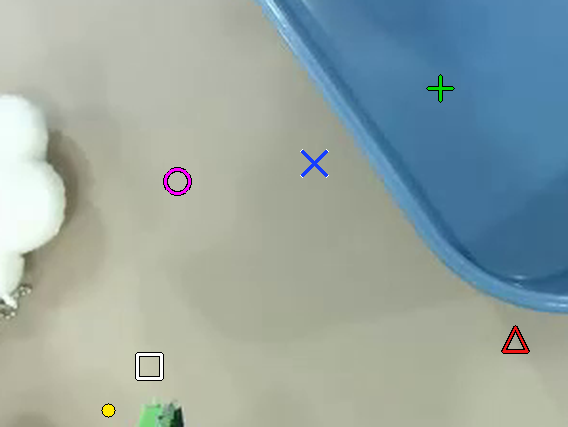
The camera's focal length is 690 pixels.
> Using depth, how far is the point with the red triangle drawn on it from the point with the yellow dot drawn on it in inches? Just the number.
6.3
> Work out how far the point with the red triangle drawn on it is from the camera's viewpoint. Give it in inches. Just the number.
9.2
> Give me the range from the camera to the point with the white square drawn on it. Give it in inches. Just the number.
10.4
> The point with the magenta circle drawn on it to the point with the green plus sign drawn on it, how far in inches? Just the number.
4.2
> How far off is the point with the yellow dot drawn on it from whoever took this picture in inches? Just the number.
10.5
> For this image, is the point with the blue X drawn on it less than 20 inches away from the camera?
Yes
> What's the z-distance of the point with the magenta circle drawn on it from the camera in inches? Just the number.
10.7
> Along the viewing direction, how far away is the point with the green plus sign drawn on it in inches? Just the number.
9.8
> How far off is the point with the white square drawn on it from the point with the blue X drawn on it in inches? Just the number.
4.0
